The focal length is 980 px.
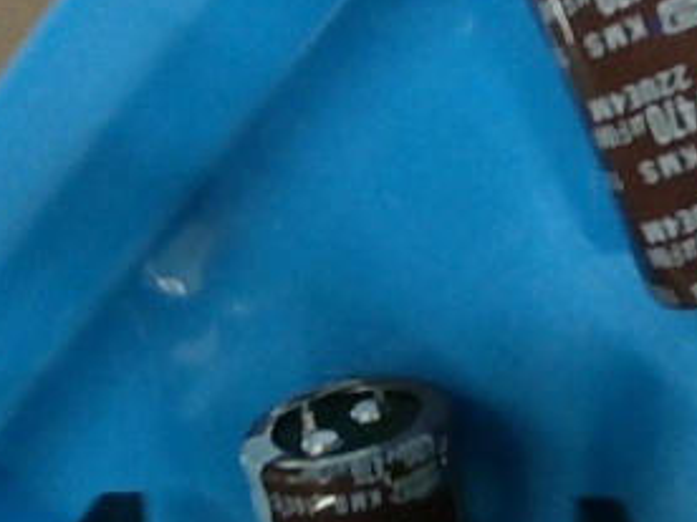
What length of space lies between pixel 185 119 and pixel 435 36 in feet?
0.12

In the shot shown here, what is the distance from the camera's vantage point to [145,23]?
110 mm

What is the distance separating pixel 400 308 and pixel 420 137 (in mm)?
27

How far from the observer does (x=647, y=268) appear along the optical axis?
0.12 metres

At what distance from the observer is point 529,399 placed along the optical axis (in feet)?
0.49

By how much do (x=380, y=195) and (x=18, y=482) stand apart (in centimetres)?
8.0

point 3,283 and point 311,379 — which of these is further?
point 311,379

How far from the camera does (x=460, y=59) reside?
0.14m

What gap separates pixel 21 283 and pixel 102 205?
1.5cm

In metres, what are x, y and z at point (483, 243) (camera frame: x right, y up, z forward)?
(0.020, 0.003, 0.143)

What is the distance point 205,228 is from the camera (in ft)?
0.49

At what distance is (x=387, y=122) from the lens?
0.456 feet

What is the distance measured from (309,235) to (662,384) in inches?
2.27

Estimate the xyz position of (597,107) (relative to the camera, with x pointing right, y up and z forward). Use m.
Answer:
(0.029, 0.018, 0.111)

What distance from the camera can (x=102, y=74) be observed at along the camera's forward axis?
4.45 inches

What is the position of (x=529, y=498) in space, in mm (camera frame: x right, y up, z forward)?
(29, -37, 155)

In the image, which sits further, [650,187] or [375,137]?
[375,137]

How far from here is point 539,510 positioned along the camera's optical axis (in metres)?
0.16

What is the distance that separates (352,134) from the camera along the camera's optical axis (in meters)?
0.14

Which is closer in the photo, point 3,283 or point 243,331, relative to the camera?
point 3,283

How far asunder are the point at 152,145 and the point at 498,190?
49mm
